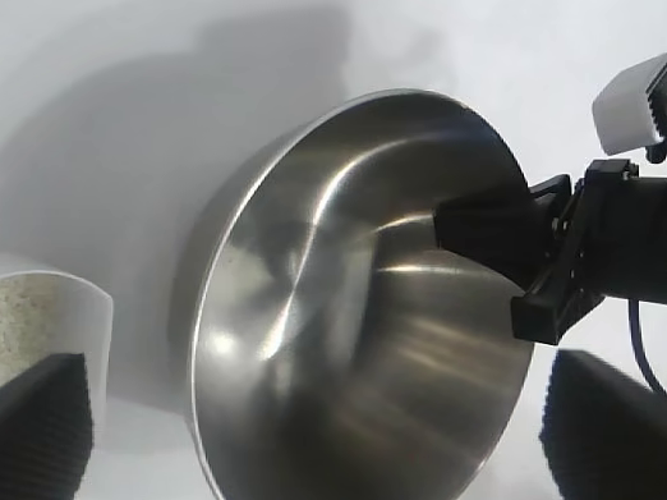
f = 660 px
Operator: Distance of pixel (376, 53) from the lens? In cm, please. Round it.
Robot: 40 cm
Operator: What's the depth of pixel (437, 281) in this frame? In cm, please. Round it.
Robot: 37 cm
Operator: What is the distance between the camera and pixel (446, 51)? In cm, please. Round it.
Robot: 43 cm
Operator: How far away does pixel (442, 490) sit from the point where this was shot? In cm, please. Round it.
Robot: 32 cm
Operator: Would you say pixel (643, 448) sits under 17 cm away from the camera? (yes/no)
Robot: yes
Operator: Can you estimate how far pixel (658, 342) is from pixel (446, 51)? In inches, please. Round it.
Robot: 16 in
